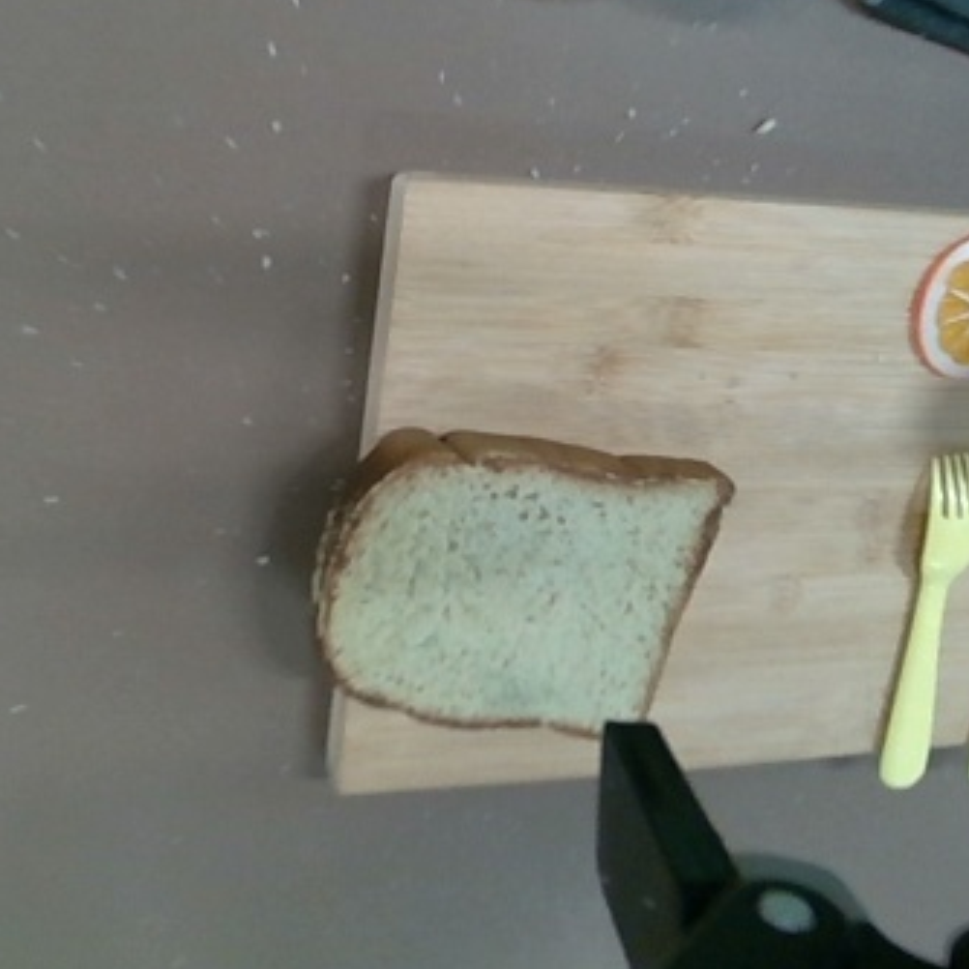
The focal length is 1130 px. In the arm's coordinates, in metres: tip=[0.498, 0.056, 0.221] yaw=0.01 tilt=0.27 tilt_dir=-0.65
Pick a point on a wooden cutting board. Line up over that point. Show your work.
Wooden cutting board: pixel (781, 317)
Going straight down, the gripper lands at: (165, 334)
Gap right in the picture ≈ 0.222 m
Gap up in the picture ≈ -0.006 m
Picture right, in the arm's axes = (cos(yaw), sin(yaw)) = (cos(0.01), sin(0.01)) = (1.000, 0.010)
Picture up, in the arm's axes = (-sin(yaw), cos(yaw)) = (-0.010, 1.000)
Move = gap right * picture right + gap up * picture up = 0.222 * (1.000, 0.010) + (-0.006) * (-0.010, 1.000) = (0.222, -0.004) m
New position = tip + move = (0.498, 0.056) + (0.222, -0.004) = (0.720, 0.052) m
Length of the move = sqrt(0.222^2 + (-0.004)^2) = 0.222 m
Already lined up (within 0.02 m)? 0.222 >= 0.02, so no
